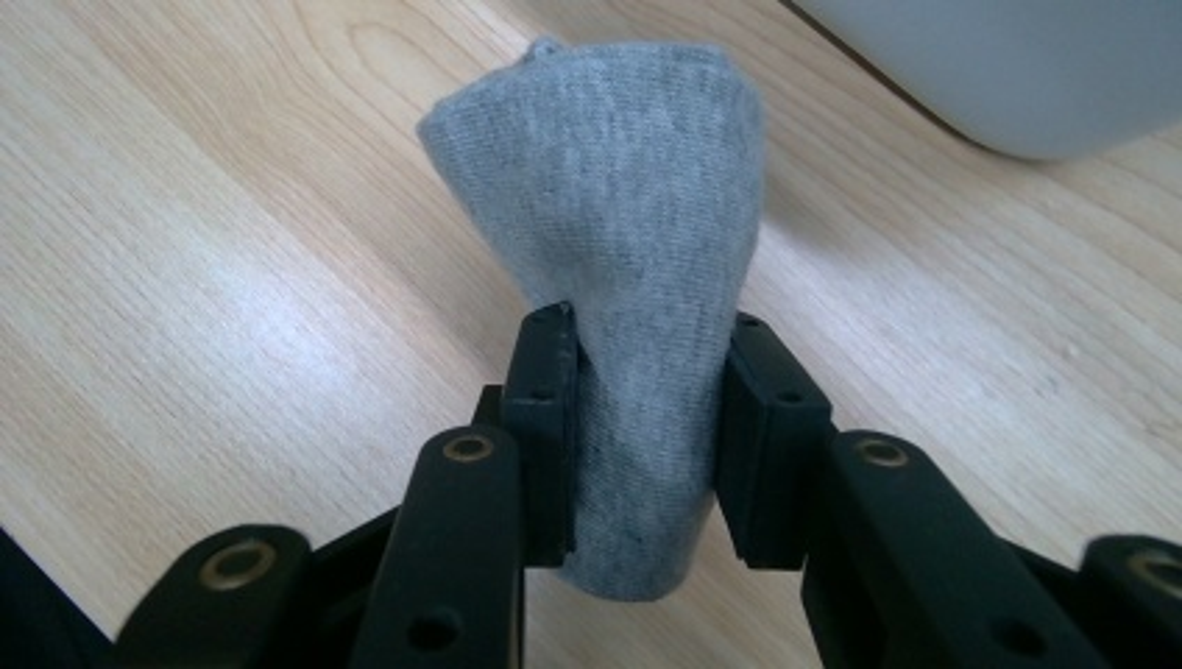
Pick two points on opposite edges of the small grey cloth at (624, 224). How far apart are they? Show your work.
Physical size ≈ 6.4 cm
Opposite edges: (567, 49), (710, 486)
Size in the image = √((710 - 567)² + (486 - 49)²) = 460 px
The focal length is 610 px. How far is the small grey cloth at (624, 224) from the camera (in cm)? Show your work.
Depth = focal length × physical size / size in the image = 610 × 6.4 / 460 = 8.5 cm
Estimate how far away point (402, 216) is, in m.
0.141
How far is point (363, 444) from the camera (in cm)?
13.6
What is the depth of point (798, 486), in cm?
7.6
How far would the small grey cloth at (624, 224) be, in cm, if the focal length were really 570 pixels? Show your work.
Depth = focal length × physical size / size in the image = 570 × 6.4 / 460 = 7.9 cm
